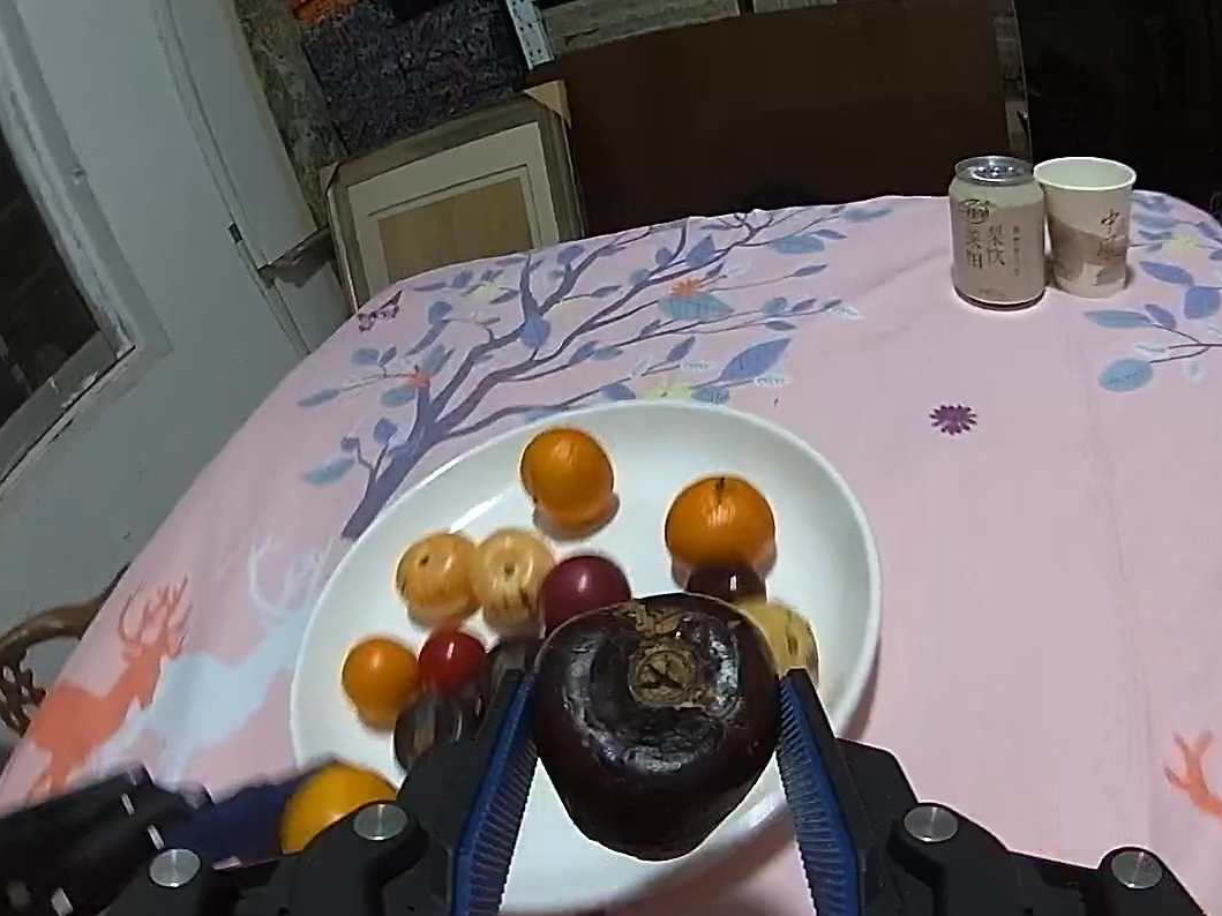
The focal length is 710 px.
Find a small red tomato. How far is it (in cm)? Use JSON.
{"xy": [580, 585], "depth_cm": 27.4}
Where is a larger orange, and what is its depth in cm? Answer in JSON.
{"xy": [721, 517], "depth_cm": 28.4}
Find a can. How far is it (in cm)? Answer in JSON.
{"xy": [997, 204], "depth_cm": 37.5}
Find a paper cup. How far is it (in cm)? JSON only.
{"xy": [1087, 194], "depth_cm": 35.4}
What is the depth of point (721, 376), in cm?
43.7
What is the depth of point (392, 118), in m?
1.423
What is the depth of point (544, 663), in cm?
11.7
